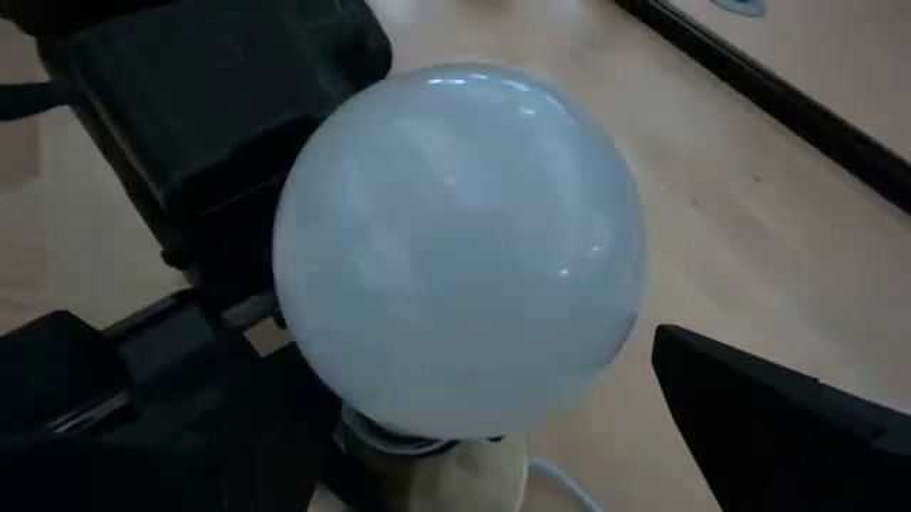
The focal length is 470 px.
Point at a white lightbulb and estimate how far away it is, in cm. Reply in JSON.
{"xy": [457, 251], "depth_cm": 7.0}
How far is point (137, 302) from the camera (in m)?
0.21
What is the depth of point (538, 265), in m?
0.07
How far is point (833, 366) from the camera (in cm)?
23.6
